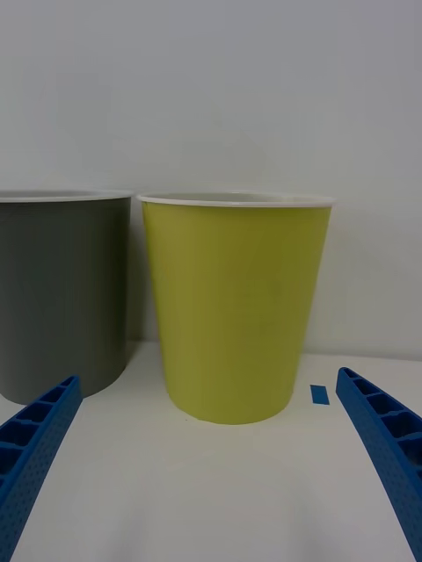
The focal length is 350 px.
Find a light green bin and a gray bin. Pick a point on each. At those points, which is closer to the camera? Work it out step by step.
Light green bin: at (236, 307), depth ≈ 31.4 cm
Gray bin: at (61, 295), depth ≈ 34.7 cm
Comparison: 31.4 < 34.7
Closer: light green bin
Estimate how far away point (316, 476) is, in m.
0.302
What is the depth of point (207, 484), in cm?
29.3
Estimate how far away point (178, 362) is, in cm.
36.3
